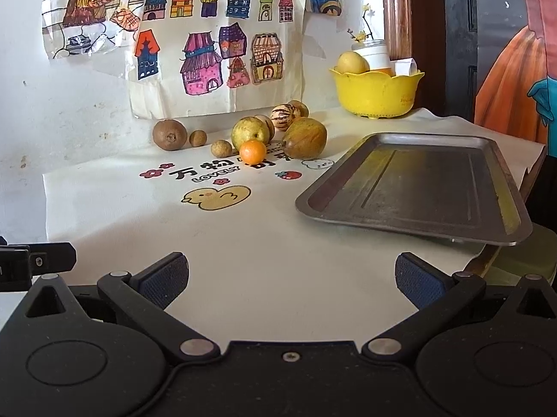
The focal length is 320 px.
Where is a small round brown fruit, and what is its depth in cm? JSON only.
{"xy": [170, 135], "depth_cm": 46.1}
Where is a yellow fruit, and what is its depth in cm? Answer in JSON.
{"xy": [351, 62], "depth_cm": 59.2}
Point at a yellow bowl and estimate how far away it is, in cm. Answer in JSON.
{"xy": [372, 95], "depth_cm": 61.0}
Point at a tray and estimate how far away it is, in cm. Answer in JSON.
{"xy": [434, 185], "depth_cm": 32.3}
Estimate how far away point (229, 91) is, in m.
0.568
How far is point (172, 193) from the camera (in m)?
0.333
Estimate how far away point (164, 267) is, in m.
0.104
